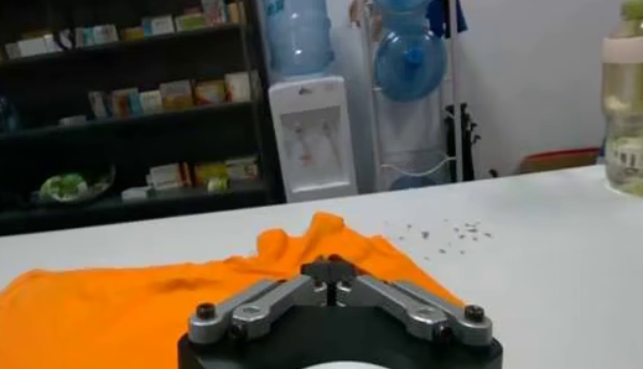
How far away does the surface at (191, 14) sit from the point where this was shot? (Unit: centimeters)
It's 173.1 cm away.

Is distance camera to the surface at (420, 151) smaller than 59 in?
No

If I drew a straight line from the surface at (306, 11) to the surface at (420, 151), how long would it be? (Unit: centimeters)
Around 88.6 cm.

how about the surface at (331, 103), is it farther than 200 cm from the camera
No

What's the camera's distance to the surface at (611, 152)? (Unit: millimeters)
It's about 526 mm away.

